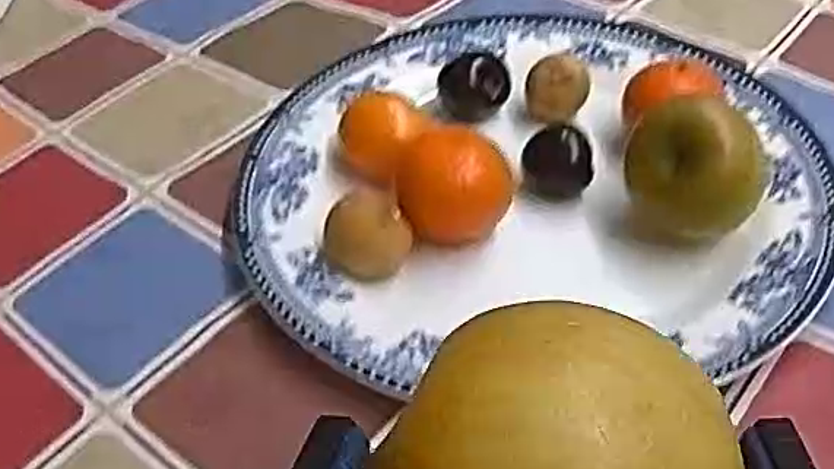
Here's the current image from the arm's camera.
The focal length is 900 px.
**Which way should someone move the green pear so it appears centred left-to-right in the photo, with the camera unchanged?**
left

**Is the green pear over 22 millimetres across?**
Yes.

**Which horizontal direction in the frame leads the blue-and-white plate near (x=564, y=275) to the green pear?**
right

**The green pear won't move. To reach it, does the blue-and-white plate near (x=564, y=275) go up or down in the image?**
up

